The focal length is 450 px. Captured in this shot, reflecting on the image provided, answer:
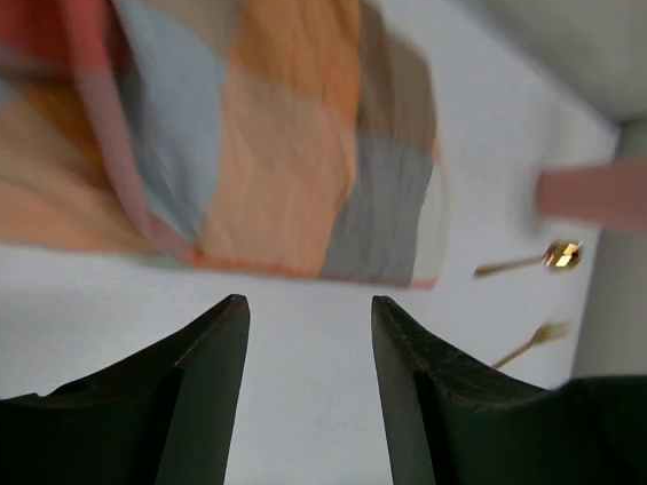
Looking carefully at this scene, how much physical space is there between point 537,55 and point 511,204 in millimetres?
172

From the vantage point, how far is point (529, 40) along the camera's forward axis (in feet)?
1.624

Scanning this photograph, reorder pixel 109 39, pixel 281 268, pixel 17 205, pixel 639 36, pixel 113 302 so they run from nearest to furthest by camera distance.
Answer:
pixel 109 39
pixel 17 205
pixel 113 302
pixel 281 268
pixel 639 36

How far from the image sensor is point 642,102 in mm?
640

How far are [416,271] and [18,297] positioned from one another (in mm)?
284

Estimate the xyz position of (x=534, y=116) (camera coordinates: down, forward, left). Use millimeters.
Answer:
(-147, 519, -245)

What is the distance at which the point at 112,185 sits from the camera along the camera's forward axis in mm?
238

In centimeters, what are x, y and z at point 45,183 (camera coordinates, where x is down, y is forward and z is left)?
(-2.9, 22.3, 13.9)

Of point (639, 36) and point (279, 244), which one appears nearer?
point (279, 244)

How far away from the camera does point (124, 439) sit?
0.195 ft

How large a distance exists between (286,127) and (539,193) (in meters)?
0.401

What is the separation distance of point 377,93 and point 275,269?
136mm

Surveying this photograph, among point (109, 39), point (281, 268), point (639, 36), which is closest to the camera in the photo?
point (109, 39)

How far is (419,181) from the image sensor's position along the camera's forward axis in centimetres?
35.6

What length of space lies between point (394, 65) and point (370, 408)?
0.288 m

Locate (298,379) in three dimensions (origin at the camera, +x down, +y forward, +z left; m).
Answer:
(0.106, 0.345, 0.020)

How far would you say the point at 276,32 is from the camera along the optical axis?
0.240 m

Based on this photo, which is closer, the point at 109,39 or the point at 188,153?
the point at 109,39

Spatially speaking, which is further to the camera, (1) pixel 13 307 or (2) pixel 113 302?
(2) pixel 113 302

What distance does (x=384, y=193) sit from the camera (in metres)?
0.324

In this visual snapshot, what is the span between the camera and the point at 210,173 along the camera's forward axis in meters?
0.232

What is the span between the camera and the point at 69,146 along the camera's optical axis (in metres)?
0.226

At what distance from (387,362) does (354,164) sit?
19.9 cm
